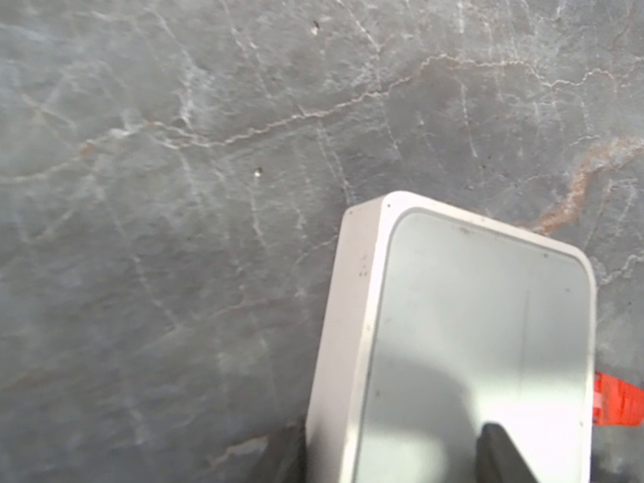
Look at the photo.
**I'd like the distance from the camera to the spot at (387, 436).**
Approx. 0.087 metres.

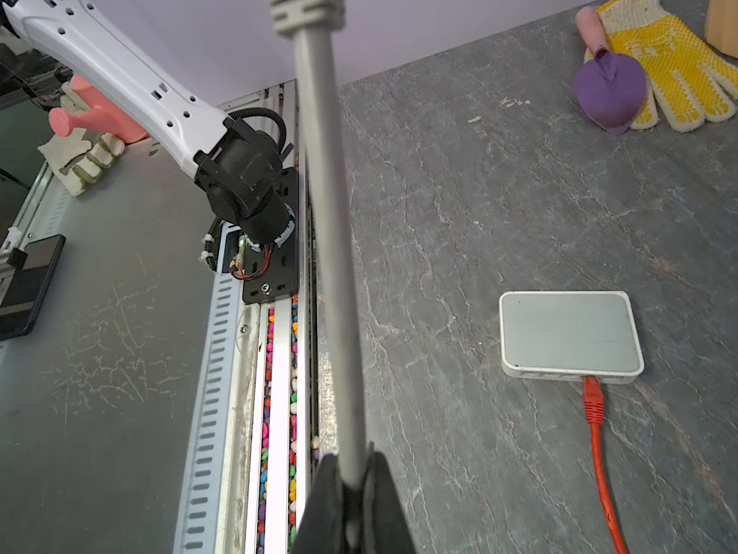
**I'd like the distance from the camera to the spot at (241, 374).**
Approx. 0.427 metres.

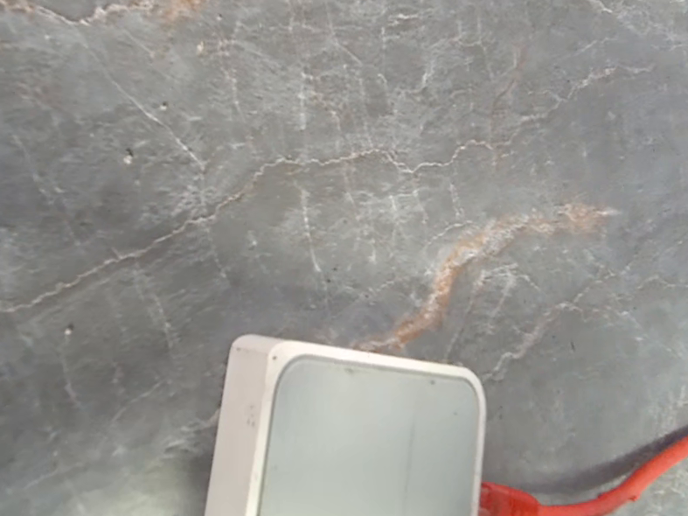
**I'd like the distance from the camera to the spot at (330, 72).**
Approx. 0.171 metres.

